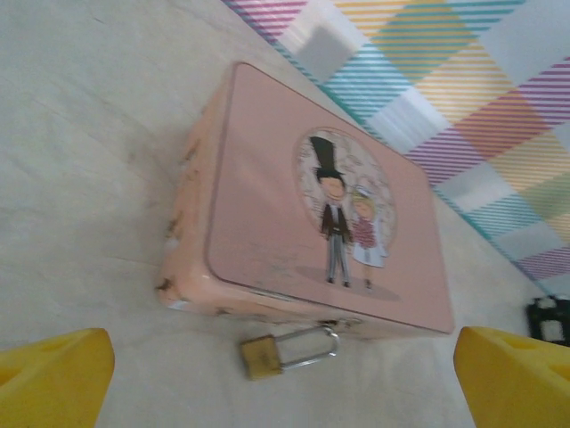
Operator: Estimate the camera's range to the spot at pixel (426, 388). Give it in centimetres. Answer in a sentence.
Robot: The picture puts the spot at pixel (426, 388) at a depth of 38.6 cm.
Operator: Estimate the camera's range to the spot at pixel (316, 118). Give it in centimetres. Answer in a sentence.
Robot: The picture puts the spot at pixel (316, 118) at a depth of 29.7 cm.
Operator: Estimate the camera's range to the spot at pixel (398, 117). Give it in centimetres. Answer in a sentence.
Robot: The picture puts the spot at pixel (398, 117) at a depth of 51.0 cm.
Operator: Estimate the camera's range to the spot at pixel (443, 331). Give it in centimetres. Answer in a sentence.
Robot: The picture puts the spot at pixel (443, 331) at a depth of 29.4 cm.
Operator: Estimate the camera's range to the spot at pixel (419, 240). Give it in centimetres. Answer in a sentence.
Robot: The picture puts the spot at pixel (419, 240) at a depth of 32.2 cm.
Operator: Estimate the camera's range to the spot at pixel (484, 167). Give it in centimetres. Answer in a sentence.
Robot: The picture puts the spot at pixel (484, 167) at a depth of 53.9 cm.
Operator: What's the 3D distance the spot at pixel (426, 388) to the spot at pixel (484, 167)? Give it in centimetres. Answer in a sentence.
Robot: The spot at pixel (484, 167) lies at a distance from the spot at pixel (426, 388) of about 34.5 cm.
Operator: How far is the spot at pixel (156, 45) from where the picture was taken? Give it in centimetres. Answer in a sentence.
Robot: From where the picture was taken, the spot at pixel (156, 45) is about 33.6 cm away.
